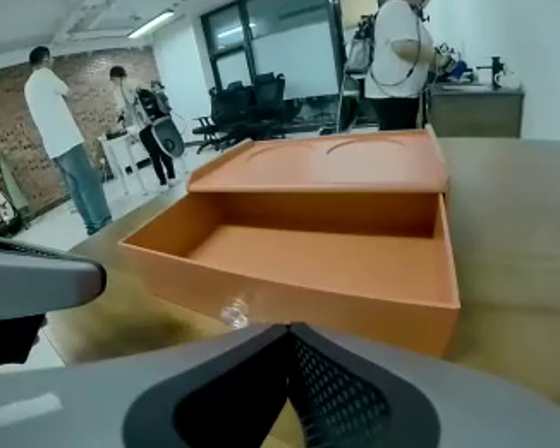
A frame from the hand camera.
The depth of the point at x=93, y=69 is 378 centimetres.
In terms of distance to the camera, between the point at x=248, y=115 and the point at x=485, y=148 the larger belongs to the point at x=248, y=115.
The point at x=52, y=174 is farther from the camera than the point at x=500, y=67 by 243 centimetres.
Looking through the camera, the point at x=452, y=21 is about 205 centimetres away.
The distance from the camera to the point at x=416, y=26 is 110 centimetres.
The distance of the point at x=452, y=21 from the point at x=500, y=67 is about 183 centimetres.
